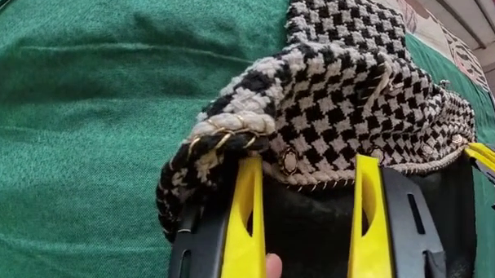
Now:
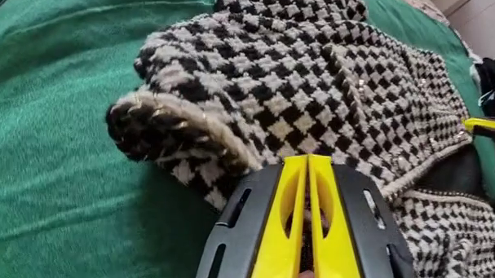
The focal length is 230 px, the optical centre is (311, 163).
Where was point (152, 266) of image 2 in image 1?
out of view
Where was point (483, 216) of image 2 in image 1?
out of view
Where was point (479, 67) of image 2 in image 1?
out of view
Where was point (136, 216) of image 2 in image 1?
out of view
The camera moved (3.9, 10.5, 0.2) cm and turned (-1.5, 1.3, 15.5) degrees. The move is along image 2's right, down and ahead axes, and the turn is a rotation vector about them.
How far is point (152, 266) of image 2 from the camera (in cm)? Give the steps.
Same point in image 1: out of view, so can't triangulate
Depth ≈ 14.0 cm
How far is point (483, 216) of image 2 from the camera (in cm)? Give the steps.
Same point in image 1: out of view, so can't triangulate
Depth ≈ 37.2 cm
